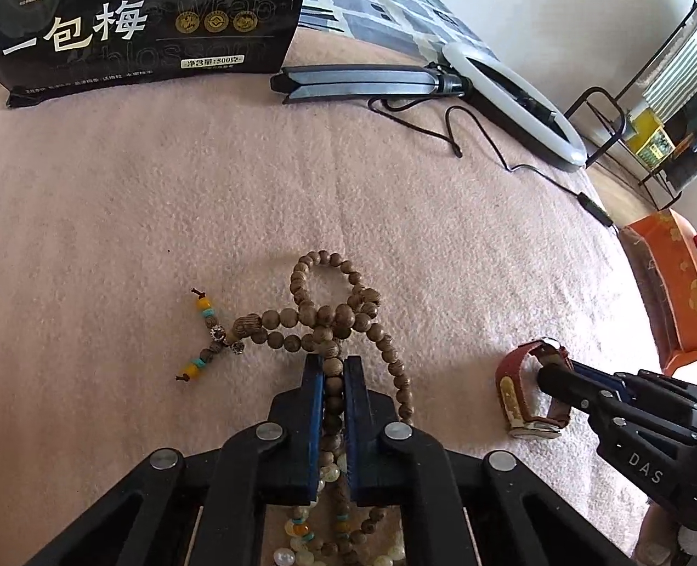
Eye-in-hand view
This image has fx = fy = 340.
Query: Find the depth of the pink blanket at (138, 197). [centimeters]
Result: 14.3
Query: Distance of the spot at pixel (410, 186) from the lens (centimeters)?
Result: 21.5
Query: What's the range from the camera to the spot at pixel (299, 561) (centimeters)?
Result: 9.8
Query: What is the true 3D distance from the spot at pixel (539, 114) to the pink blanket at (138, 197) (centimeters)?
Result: 51.9
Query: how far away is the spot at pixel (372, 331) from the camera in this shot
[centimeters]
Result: 13.8
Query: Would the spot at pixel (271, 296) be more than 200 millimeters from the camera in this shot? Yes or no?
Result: no
